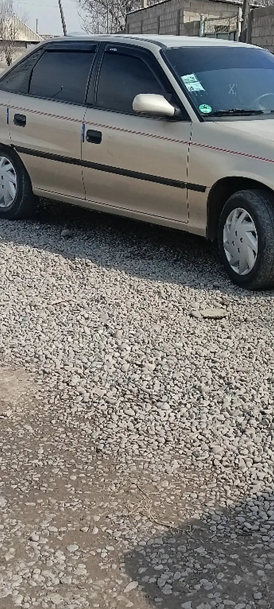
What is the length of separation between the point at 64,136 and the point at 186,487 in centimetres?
451

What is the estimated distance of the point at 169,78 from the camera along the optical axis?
21.7ft

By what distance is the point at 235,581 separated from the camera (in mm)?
2857

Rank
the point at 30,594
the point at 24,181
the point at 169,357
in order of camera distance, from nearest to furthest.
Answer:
the point at 30,594
the point at 169,357
the point at 24,181

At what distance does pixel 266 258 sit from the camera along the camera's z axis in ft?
19.0

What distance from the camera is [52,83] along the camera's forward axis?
7.71 metres

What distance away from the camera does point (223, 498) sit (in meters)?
3.38

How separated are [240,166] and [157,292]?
3.34 feet

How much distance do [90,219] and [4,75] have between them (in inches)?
61.7

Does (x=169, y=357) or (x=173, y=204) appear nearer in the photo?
(x=169, y=357)

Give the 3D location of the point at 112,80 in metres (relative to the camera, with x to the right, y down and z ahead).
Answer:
(-0.20, -1.80, 7.10)

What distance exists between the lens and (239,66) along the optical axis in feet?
22.6

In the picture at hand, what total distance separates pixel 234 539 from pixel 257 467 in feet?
1.76

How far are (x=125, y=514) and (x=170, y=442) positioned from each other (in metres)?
0.61

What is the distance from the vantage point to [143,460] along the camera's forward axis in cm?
368

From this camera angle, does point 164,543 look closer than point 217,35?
Yes

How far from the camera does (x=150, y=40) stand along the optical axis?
709cm

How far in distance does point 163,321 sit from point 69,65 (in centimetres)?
316

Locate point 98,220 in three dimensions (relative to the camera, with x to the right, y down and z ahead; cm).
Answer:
(-36, -79, 841)

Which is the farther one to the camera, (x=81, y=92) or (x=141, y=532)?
(x=81, y=92)

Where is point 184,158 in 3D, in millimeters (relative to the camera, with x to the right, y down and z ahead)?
(341, -1051, 6324)

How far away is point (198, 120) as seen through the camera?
633 centimetres

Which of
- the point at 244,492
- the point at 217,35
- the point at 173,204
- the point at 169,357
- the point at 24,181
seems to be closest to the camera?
the point at 244,492
